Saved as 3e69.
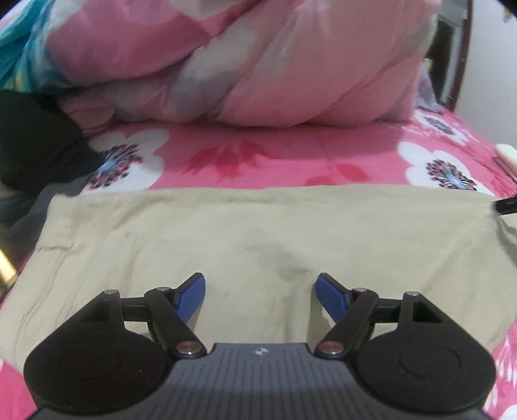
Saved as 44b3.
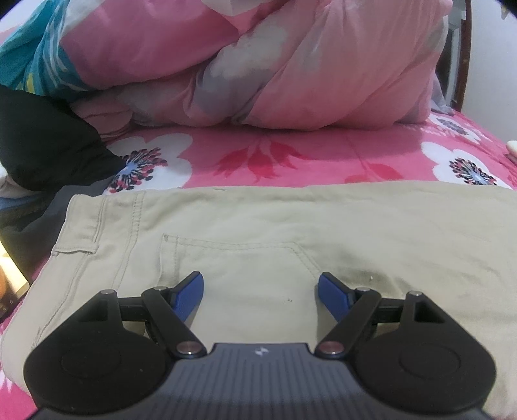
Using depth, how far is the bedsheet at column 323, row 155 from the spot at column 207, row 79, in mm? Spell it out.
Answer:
two hundred three millimetres
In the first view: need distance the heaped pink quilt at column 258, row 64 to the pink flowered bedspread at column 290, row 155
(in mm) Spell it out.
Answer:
one hundred forty-three millimetres
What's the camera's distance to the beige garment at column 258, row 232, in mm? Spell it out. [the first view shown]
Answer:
two hundred seventeen millimetres
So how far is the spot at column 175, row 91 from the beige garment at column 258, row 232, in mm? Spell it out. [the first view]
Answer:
two hundred fifty-eight millimetres
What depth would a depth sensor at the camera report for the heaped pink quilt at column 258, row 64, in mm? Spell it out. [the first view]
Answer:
two hundred sixty-two millimetres
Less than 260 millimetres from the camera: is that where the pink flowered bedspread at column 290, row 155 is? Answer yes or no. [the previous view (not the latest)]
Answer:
no
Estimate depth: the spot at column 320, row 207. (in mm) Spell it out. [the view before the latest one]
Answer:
two hundred forty-six millimetres
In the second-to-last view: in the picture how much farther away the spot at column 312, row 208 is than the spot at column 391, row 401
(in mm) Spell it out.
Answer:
two hundred eight millimetres
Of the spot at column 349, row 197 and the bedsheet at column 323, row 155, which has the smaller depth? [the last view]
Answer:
the spot at column 349, row 197
